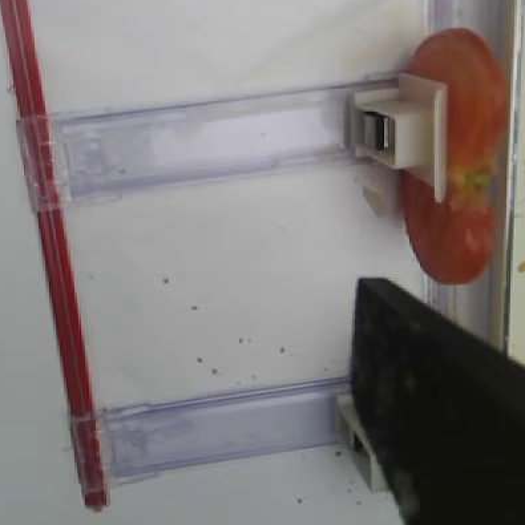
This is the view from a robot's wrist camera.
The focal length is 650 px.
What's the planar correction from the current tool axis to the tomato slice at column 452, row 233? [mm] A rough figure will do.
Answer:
right 102, down 34
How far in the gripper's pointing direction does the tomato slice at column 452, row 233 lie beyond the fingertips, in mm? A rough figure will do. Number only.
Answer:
106
